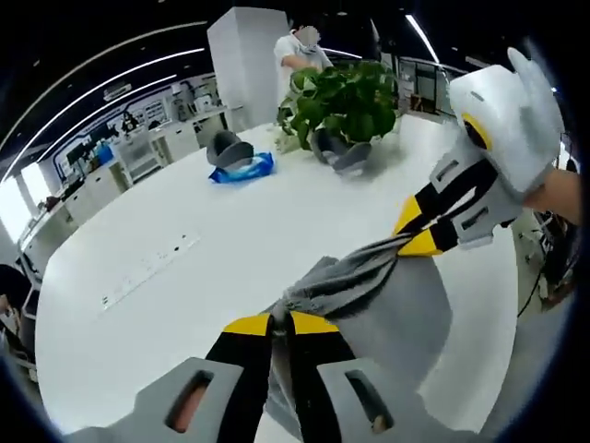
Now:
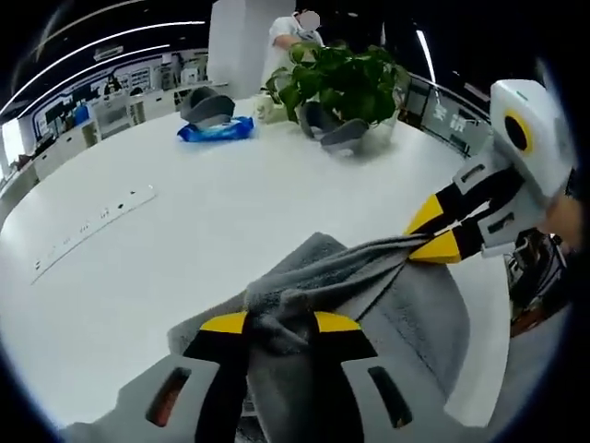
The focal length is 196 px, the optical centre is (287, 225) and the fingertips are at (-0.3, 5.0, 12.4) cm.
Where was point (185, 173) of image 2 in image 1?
[224, 215]
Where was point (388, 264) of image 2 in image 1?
[375, 265]
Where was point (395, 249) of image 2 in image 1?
[381, 251]
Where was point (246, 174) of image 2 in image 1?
[274, 211]
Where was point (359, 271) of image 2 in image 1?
[352, 275]
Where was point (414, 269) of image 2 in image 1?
[404, 263]
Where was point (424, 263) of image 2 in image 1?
[413, 257]
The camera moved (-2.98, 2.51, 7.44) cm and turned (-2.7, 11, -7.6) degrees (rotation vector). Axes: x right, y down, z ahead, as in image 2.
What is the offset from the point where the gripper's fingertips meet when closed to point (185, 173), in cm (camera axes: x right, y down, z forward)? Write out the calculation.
Same point in image 1: (224, 215)
Lens distortion: too large to triangulate
Depth by eye ≈ 27.8 cm
Right of the camera ≈ -16.5 cm
Down from the camera ≈ -8.4 cm
Offset = (right, down, depth) - fingertips = (-16.5, -8.4, 27.8) - (-0.3, 5.0, 12.4) = (-16.2, -13.4, 15.4) cm
Between the fingers? no
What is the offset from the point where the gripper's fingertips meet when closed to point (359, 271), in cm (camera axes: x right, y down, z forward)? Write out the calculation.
Same point in image 1: (352, 275)
Lens distortion: small
With the camera's turn undone = (352, 275) rotated by (2.7, -11, 7.6) degrees = (306, 269)
Disparity in x = 306 - 359 = -53 px
Pixels from centre = 306 - 287 = 19 px
Depth = (focal length · move right - pixels from centre · move ahead) / disparity = (196 · (-2.98) - 19 · 7.44) / (-53) = (-584.08 - 141.36) / (-53) = -725.44 / (-53) = 13.7 cm
Right of the camera ≈ 5.3 cm
Down from the camera ≈ 3.5 cm
Offset = (right, down, depth) - fingertips = (5.3, 3.5, 13.7) - (-0.3, 5.0, 12.4) = (5.6, -1.5, 1.3) cm
Between the fingers? no
